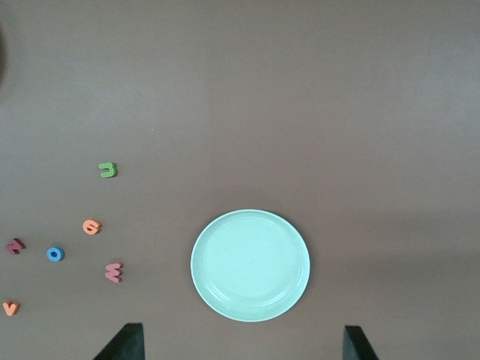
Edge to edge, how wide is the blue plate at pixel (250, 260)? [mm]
Approximately 197 mm.
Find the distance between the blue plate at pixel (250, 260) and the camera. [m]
Around 0.58 m.
